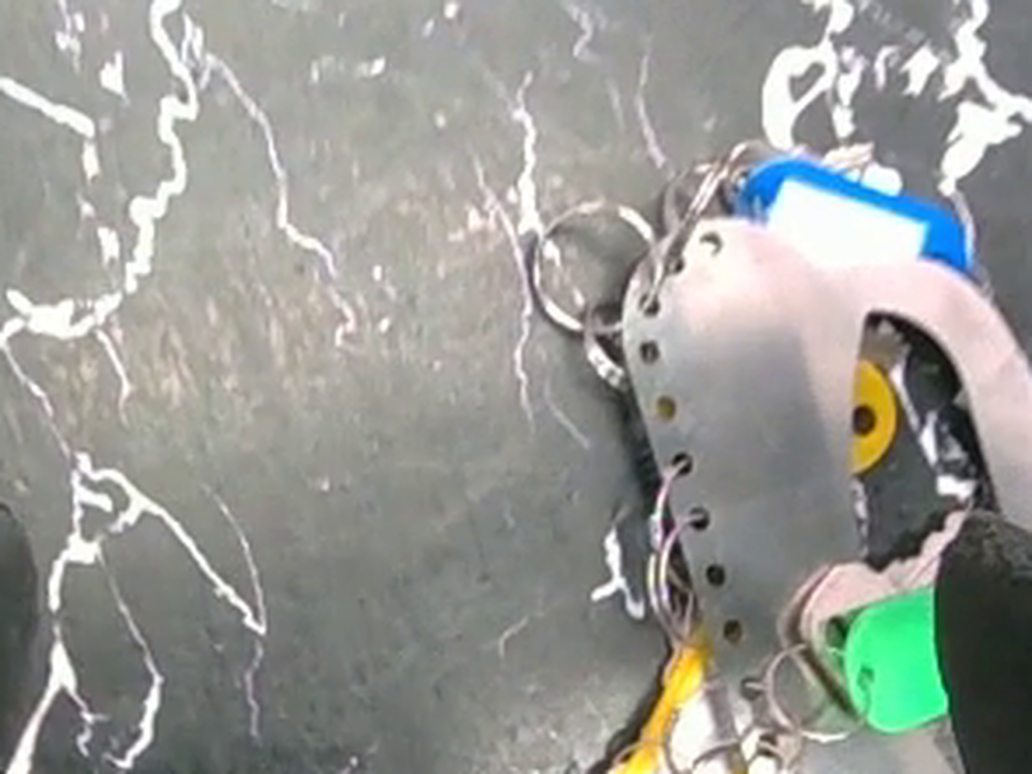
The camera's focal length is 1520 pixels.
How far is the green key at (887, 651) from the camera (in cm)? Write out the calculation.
Physical size ≈ 2.2 cm
Endpoints: (881, 602), (898, 730)
Size in pixels = √((898 - 881)² + (730 - 602)²) = 129 px
Depth = focal length · physical size / size in pixels = 1520 · 2.2 / 129 = 25.9 cm
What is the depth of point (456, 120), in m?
0.273
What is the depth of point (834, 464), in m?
0.272
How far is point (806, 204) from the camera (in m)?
0.282
